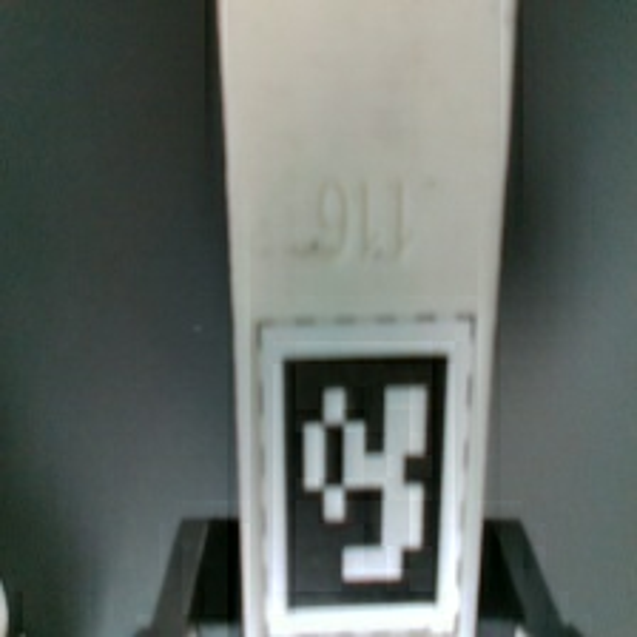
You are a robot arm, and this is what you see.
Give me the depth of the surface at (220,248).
Approximately 0.105 m.
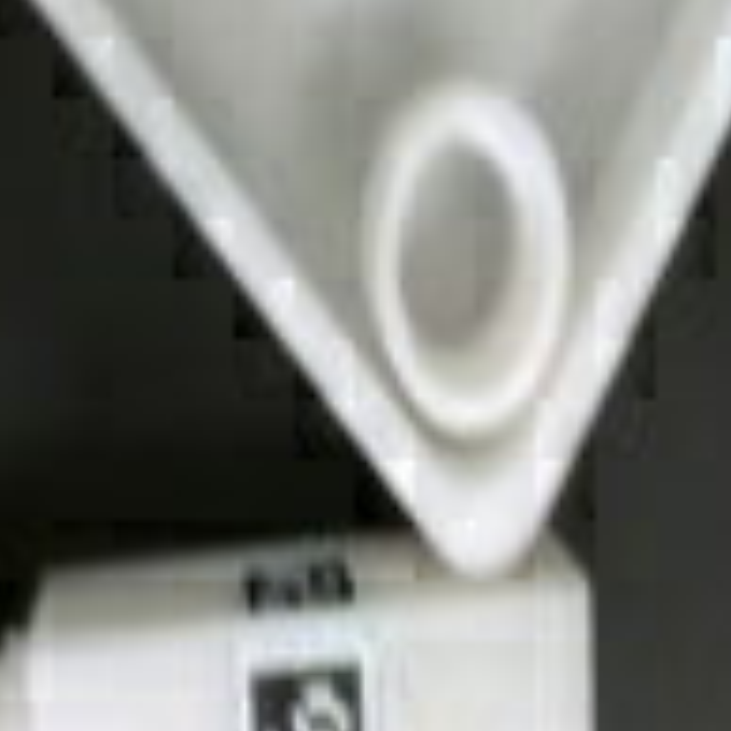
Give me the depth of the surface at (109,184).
Approximately 0.231 m.
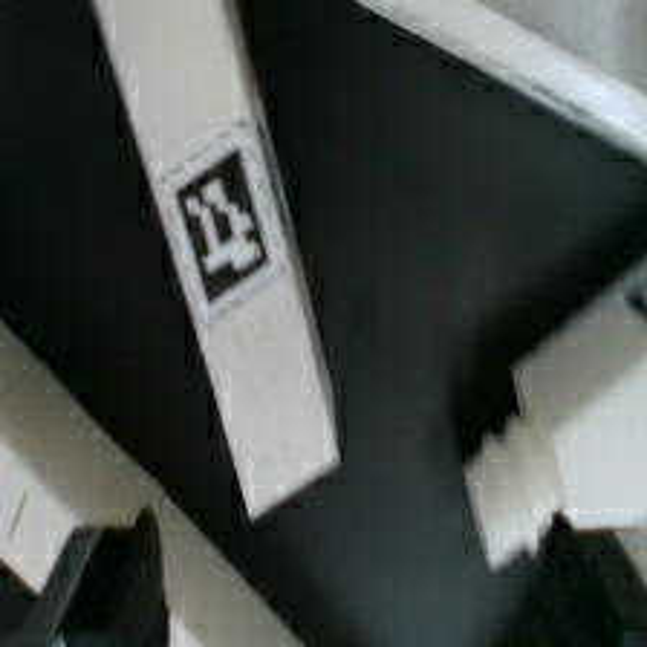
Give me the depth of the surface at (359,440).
Approximately 0.173 m.
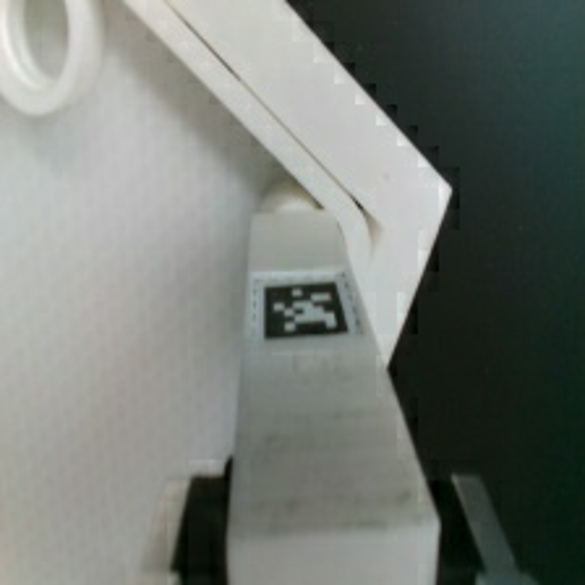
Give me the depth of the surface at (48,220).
Approximately 0.174 m.
